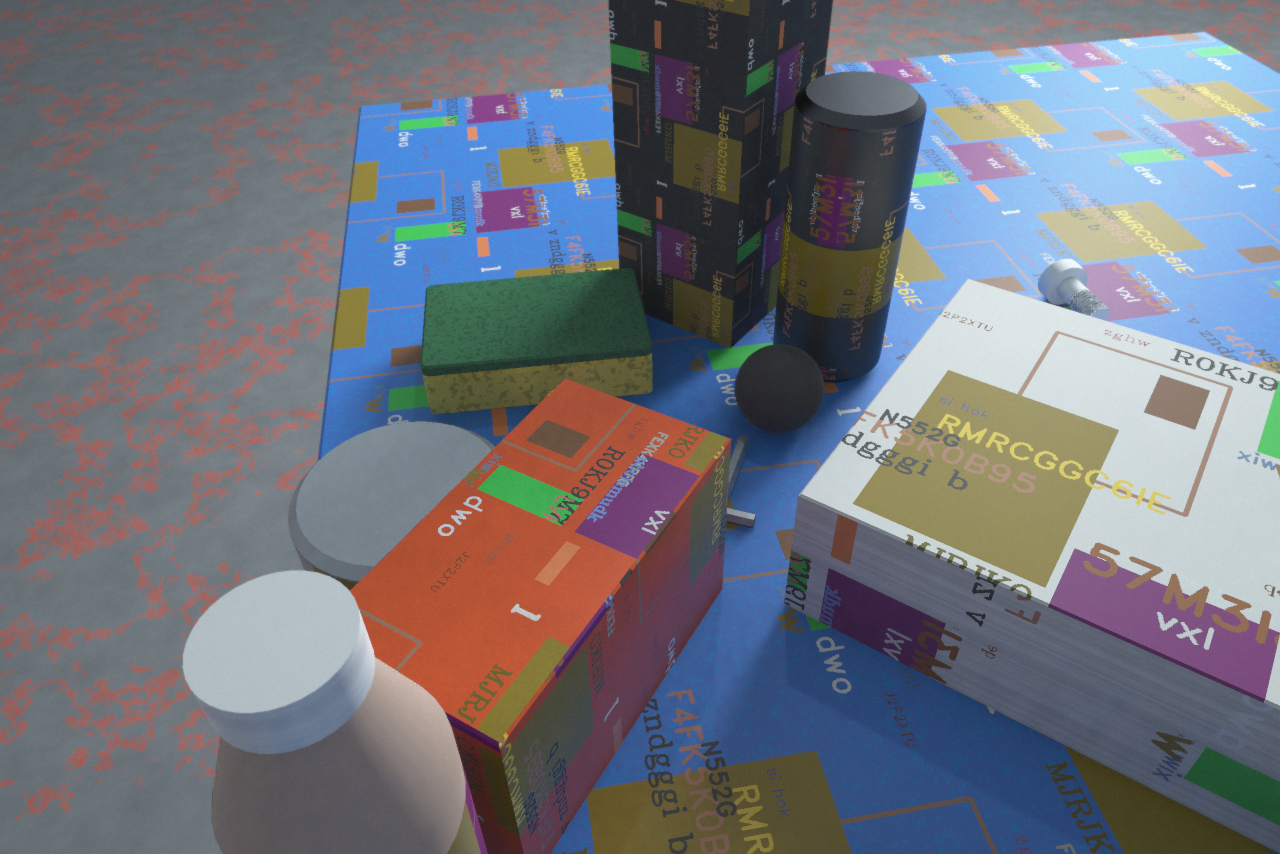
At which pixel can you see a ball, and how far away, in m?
[779,388], 0.404 m

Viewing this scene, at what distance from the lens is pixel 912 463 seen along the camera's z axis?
32.9 cm

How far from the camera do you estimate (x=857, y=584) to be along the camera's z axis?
0.327 meters

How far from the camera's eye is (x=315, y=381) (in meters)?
1.574

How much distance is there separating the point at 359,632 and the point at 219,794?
0.048 m

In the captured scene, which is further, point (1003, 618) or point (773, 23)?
point (773, 23)

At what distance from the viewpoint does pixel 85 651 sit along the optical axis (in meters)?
1.179

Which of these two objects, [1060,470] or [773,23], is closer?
[1060,470]

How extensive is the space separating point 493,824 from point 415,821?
90 mm

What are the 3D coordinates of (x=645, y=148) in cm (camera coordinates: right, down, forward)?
(0.3, -12.9, 43.9)

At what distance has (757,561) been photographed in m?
0.375

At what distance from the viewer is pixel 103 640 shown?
1.191 meters

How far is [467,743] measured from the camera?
0.240 m

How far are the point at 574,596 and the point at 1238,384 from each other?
0.269 metres

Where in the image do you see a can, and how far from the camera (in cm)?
(846, 216), 39.4 cm

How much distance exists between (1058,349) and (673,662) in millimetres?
196

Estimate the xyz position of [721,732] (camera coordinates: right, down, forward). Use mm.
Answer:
(28, 103, 319)

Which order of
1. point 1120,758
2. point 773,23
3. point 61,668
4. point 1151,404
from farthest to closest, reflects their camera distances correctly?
point 61,668 → point 773,23 → point 1151,404 → point 1120,758

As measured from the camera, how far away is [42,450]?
1.460 m
